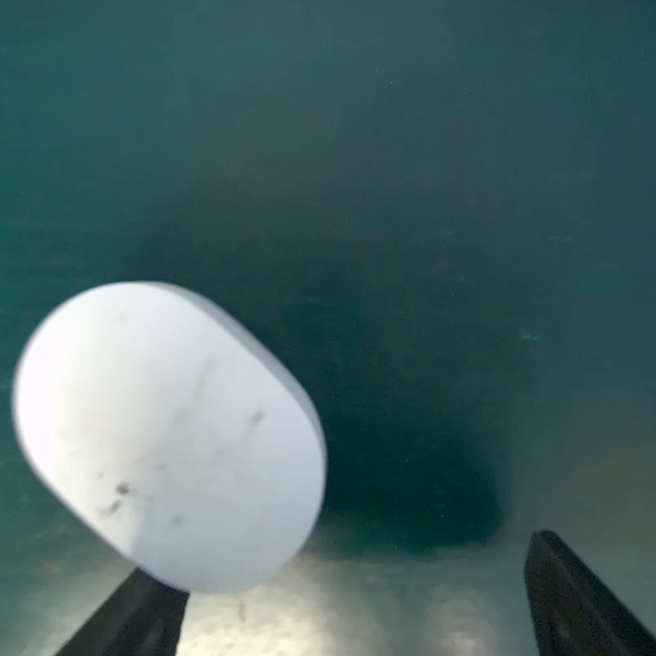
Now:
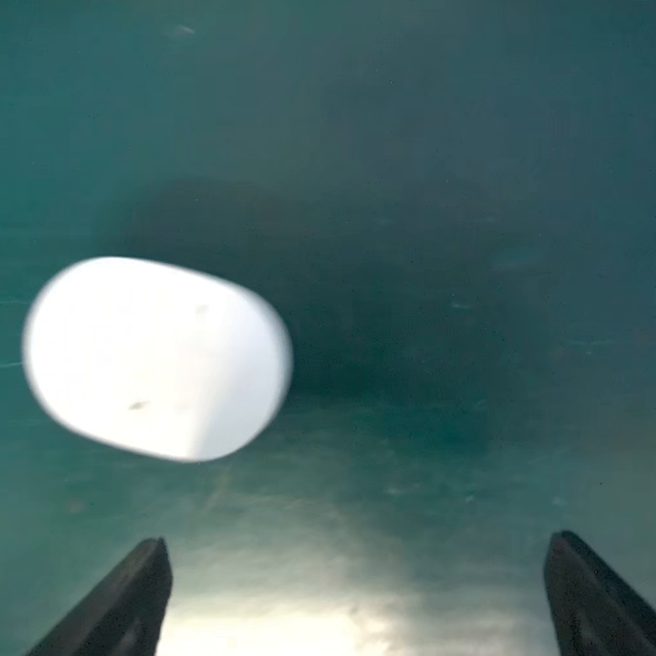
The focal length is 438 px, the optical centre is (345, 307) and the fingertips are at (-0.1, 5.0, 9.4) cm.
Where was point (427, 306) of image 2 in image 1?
[485, 336]
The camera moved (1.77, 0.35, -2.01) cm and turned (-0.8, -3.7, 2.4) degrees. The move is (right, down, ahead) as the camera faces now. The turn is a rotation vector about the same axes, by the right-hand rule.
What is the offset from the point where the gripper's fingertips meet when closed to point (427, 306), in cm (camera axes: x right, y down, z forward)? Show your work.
Match in image 1: (485, 336)
Lens distortion: small
With the camera's turn undone = (485, 336) rotated by (0.8, 3.7, -2.4) degrees = (518, 324)
Shift in x = 518 - 427 = 91 px
Pixels from centre = 518 - 345 = 173 px
Depth = (focal length · move right - pixels from centre · move ahead) / shift = (438 · 1.77 - 173 · (-2.01)) / 91 = (775.26 - (-347.73)) / 91 = 1122.99 / 91 = 12.3 cm
Right of the camera = (x - centre x) · depth / focal length = (427 - 345) · 12.3 / 438 = 2.3 cm
Down from the camera = (y - centre y) · depth / focal length = (306 - 307) · 12.3 / 438 = 0.0 cm
Offset = (right, down, depth) - fingertips = (2.3, 0.0, 12.3) - (-0.1, 5.0, 9.4) = (2.4, -5.0, 2.9) cm
Between the fingers? no
